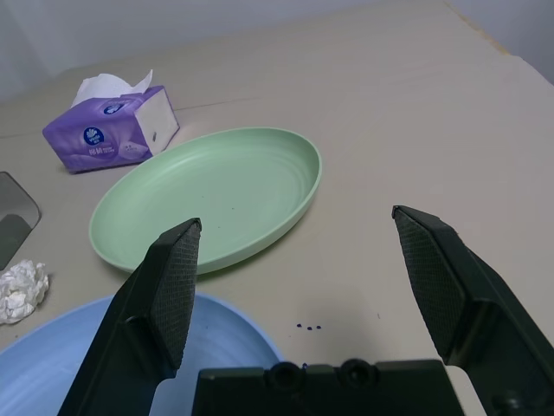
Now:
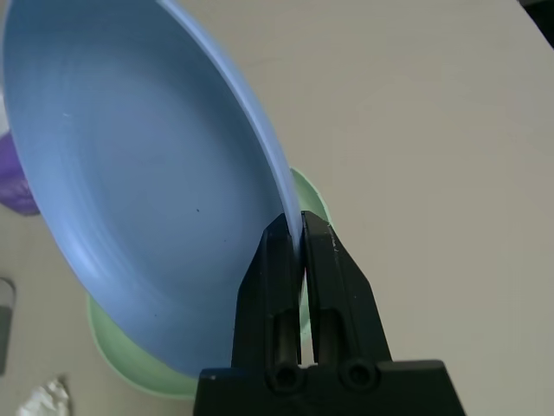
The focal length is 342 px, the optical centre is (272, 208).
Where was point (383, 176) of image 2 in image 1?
[382, 161]
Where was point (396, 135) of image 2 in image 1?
[400, 138]
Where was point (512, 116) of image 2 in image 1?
[508, 130]
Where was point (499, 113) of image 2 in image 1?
[496, 128]
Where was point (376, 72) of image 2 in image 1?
[392, 104]
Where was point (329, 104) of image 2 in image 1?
[346, 120]
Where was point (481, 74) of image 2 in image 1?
[484, 106]
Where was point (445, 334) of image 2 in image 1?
hidden
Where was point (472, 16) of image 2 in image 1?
[481, 74]
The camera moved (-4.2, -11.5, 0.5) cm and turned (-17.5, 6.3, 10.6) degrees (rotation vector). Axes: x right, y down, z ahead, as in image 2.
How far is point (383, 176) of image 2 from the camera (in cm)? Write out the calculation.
In image 1: (382, 161)
Lens distortion: small
With the camera's turn undone = (382, 161) rotated by (17.5, -6.3, -10.6) degrees = (329, 31)
Parallax in y = 31 - 176 = -145 px
Pixels from centre = 31 - 208 = -177 px
Depth = (focal length * move down - pixels from centre * move ahead) / parallax = (342 * (-11.5) - (-177) * 0.5) / (-145) = (-3933 - (-88.5)) / (-145) = -3844.5 / (-145) = 26.5 cm
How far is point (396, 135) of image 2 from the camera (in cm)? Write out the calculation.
In image 1: (400, 138)
Lens distortion: small
With the camera's turn undone = (400, 138) rotated by (17.5, -6.3, -10.6) degrees = (346, 1)
Parallax in y = 1 - 135 = -134 px
Pixels from centre = 1 - 208 = -207 px
Depth = (focal length * move down - pixels from centre * move ahead) / parallax = (342 * (-11.5) - (-207) * 0.5) / (-134) = (-3933 - (-103.5)) / (-134) = -3829.5 / (-134) = 28.6 cm
